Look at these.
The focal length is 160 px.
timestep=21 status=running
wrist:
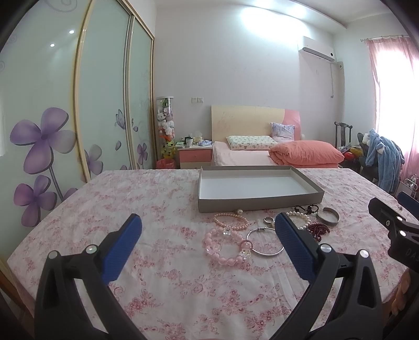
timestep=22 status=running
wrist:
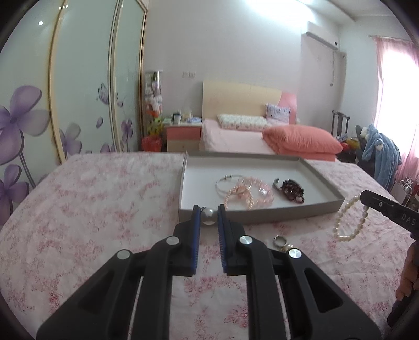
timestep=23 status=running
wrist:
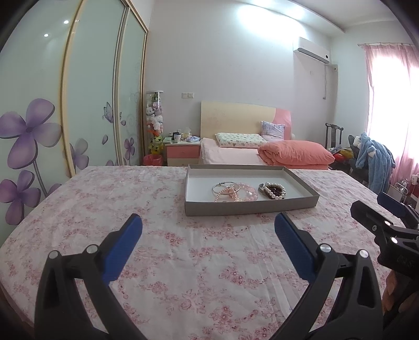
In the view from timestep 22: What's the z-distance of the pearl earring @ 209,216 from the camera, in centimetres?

12

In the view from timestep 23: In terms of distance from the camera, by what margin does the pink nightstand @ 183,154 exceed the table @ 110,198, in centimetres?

180

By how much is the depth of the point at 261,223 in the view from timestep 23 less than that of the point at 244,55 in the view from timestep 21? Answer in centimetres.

173

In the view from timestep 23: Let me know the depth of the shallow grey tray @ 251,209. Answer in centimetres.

32

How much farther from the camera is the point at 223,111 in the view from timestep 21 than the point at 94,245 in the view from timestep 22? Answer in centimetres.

210

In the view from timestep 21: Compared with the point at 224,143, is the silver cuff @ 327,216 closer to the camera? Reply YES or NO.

YES

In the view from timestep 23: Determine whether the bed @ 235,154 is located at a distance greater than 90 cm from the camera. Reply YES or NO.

YES

